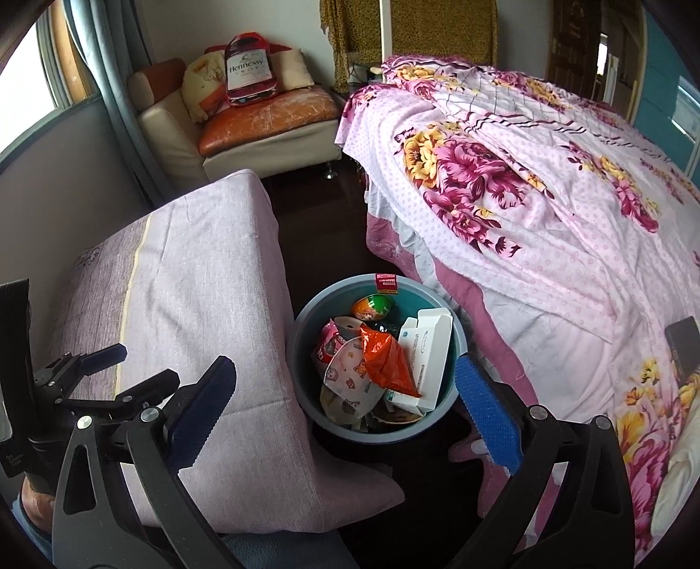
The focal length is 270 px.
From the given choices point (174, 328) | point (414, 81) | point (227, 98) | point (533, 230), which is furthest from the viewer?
point (227, 98)

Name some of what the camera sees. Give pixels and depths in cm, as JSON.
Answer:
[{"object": "covered cushion", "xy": [197, 271], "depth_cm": 36.4}, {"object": "bed", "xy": [547, 219], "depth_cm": 25.7}]

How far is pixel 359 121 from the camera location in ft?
1.947

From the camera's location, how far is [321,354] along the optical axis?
0.342m

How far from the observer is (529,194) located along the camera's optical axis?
0.280m

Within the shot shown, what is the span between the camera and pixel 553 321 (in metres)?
0.217

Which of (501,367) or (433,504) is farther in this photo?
(433,504)

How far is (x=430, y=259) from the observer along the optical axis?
475 millimetres

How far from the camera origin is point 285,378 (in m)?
0.269

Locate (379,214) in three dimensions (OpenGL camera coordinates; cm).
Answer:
(8.4, 16.8, -64.7)

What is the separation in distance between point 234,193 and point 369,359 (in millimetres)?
395

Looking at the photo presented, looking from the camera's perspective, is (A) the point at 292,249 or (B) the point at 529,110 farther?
(A) the point at 292,249

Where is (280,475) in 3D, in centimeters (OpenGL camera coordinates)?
(-6.2, -18.2, -20.2)

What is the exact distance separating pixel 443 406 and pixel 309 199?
1.198m

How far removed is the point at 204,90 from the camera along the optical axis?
97.9cm

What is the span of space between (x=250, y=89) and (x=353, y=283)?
49.03 inches

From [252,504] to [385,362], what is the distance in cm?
21.7

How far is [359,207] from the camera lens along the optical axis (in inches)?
48.15
